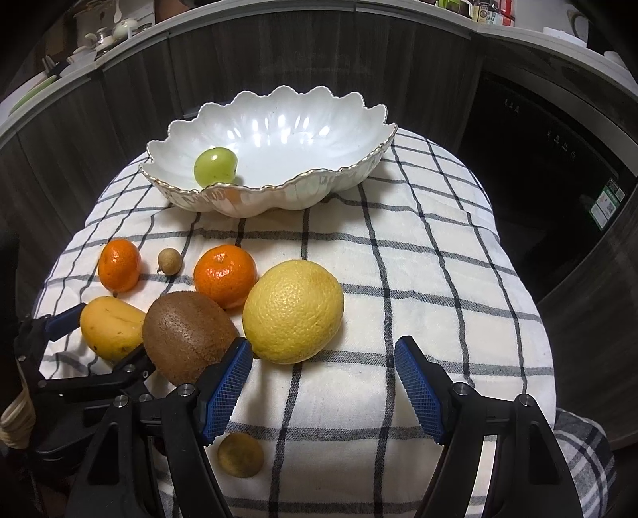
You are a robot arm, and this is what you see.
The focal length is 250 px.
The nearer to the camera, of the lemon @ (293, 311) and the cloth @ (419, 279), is the lemon.
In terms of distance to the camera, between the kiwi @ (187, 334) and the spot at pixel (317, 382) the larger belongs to the spot at pixel (317, 382).
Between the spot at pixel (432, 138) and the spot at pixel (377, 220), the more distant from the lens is the spot at pixel (432, 138).
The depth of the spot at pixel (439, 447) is 11 cm.
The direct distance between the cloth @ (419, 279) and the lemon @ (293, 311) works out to 12 cm.
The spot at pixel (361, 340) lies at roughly 16 cm from the camera.
